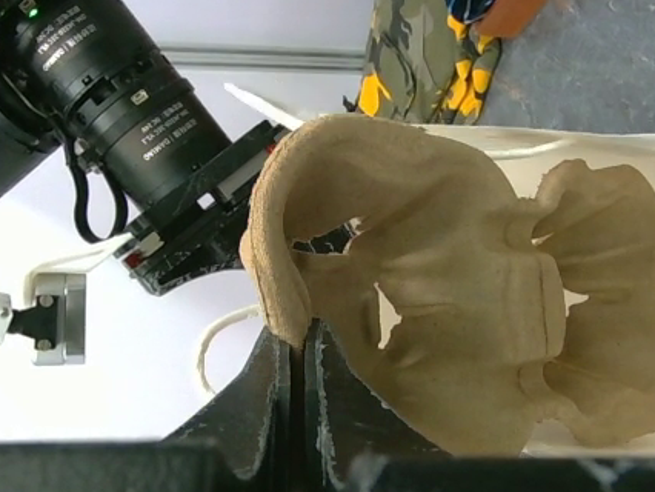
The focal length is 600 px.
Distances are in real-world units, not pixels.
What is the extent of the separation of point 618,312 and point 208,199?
6.93 inches

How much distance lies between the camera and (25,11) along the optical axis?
24.8 cm

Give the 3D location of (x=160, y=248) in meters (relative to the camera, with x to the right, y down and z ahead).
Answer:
(-0.074, 0.001, 0.266)

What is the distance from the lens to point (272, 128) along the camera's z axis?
0.280 m

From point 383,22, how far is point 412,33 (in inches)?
3.36

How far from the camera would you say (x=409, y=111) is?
79.3 centimetres

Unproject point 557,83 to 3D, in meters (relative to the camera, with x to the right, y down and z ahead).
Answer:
(0.219, -0.154, 0.582)

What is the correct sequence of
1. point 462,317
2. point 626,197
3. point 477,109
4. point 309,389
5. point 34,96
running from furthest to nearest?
point 477,109 → point 34,96 → point 626,197 → point 462,317 → point 309,389

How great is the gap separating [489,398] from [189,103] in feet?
0.615

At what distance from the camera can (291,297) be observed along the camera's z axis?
130mm

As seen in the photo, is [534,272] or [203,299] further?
[203,299]

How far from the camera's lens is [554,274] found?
189mm

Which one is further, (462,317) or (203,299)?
(203,299)

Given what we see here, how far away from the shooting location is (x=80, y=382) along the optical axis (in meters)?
0.739

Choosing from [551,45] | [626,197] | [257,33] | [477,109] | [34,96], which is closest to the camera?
[626,197]

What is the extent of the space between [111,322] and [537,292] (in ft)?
2.268

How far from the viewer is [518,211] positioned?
0.614 ft

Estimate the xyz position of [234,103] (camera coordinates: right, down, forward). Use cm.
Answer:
(-14.7, -22.4, 95.0)

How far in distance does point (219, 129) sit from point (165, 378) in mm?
555

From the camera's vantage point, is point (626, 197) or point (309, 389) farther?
point (626, 197)

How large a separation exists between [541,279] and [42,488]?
17.6 centimetres

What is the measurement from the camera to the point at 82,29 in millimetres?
255

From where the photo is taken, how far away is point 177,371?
0.779 metres
